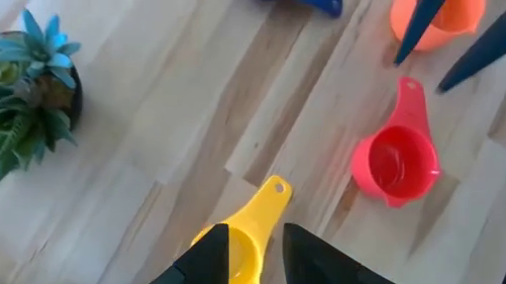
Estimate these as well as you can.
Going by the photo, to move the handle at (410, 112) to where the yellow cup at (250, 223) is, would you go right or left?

left

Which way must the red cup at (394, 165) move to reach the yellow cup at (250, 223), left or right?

left

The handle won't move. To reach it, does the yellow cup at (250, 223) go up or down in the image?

up

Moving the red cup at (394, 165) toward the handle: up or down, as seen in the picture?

up

